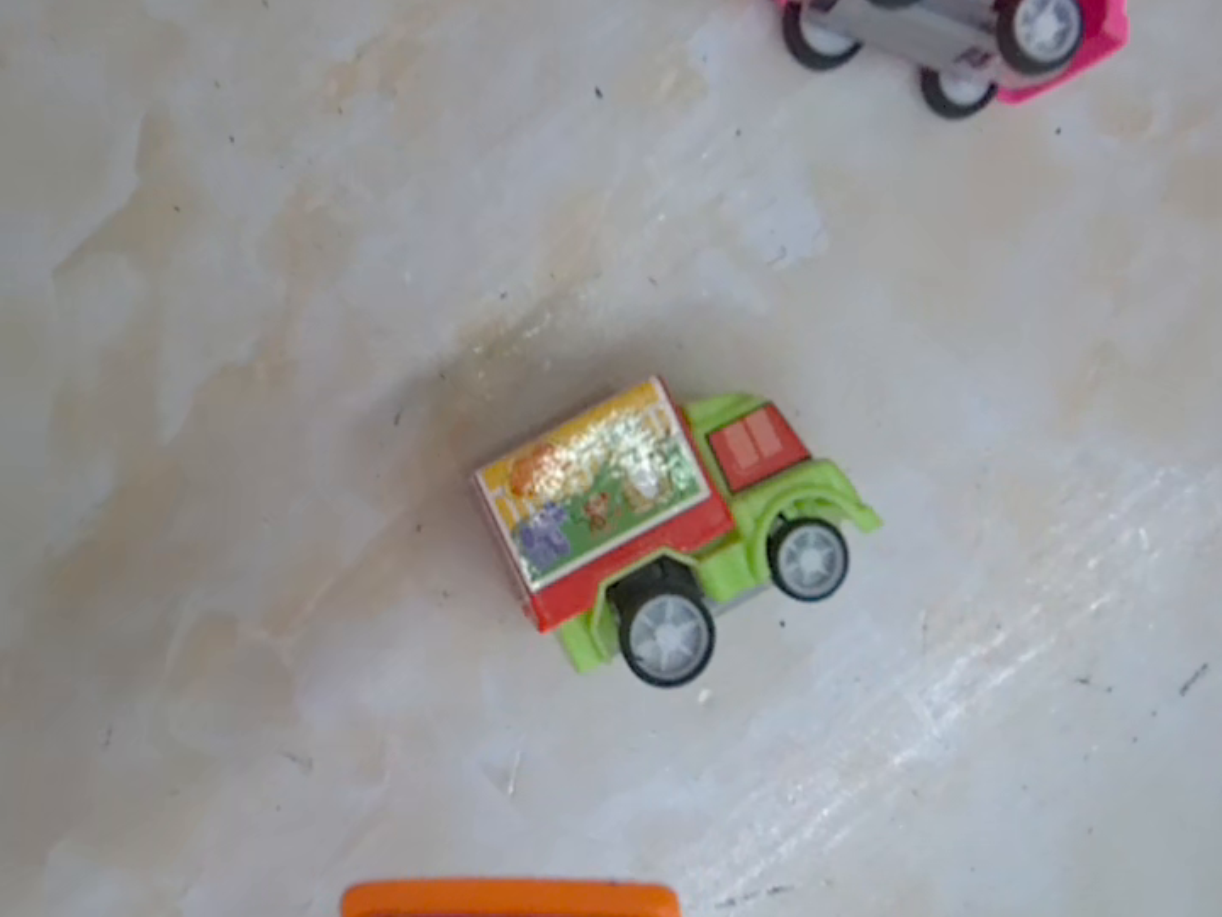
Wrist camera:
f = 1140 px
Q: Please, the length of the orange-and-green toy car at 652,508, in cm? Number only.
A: 4.4
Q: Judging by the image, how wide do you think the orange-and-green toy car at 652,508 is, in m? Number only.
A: 0.031
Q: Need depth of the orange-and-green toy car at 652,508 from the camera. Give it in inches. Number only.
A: 6.1
